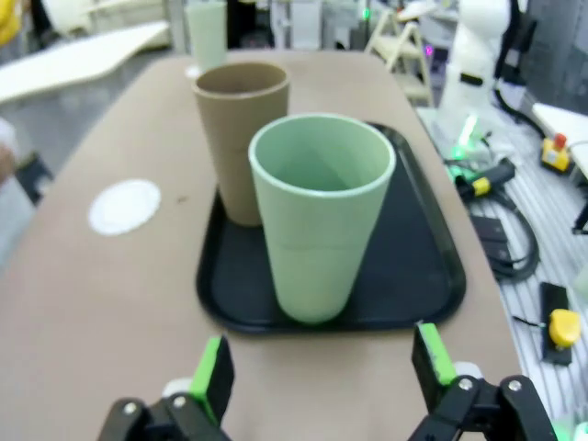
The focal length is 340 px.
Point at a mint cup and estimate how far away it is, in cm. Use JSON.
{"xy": [323, 165], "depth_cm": 24.5}
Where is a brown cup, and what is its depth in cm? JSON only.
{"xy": [242, 96], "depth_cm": 24.8}
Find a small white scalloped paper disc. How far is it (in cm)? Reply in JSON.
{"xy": [127, 204], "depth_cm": 38.9}
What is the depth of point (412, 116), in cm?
54.4
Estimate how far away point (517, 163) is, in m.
0.718
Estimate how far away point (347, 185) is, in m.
0.249
